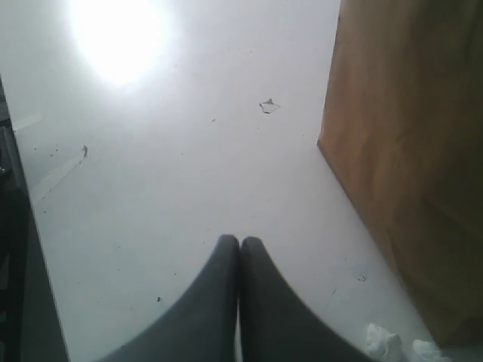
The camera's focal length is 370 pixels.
Distance from the end of the fingers to the small paper scrap, please. Give it in cm. Format: JSON Answer: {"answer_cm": 34.6}
Distance from the end of the fingers to the bag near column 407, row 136, please. Give it in cm. Format: JSON Answer: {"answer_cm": 14.9}
